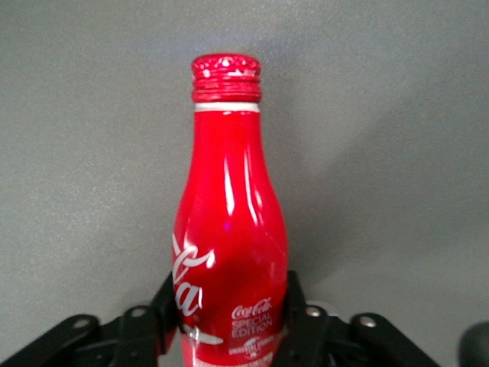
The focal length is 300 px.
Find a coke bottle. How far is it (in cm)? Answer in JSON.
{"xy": [230, 237], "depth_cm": 10.9}
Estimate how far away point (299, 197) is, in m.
0.154
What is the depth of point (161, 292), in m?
0.125
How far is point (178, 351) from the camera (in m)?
0.170
